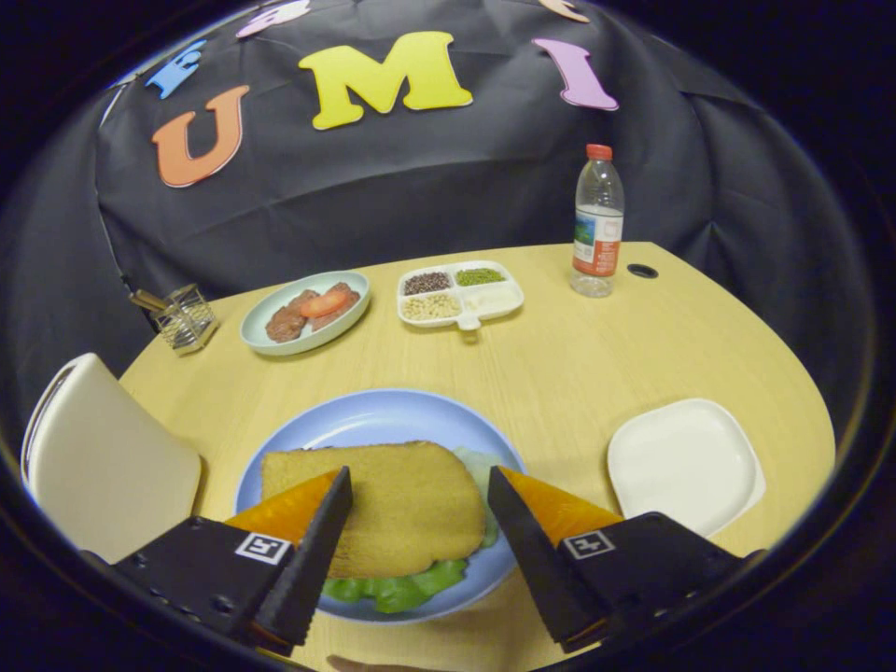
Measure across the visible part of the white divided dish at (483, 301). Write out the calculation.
Physical span ≈ 16.6 cm
Edge pixels: (397, 305), (519, 288)
Apparent span = √((519 - 397)² + (305 - 288)²) = 123 px
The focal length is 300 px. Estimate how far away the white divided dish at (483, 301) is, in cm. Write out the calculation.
Distance = focal length · physical span / apparent span = 300 · 16.6 / 123 = 40.5 cm
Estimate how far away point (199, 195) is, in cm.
49.4
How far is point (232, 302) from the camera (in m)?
0.565
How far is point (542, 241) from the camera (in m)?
0.668
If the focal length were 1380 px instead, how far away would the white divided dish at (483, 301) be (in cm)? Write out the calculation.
Distance = focal length · physical span / apparent span = 1380 · 16.6 / 123 = 186.2 cm
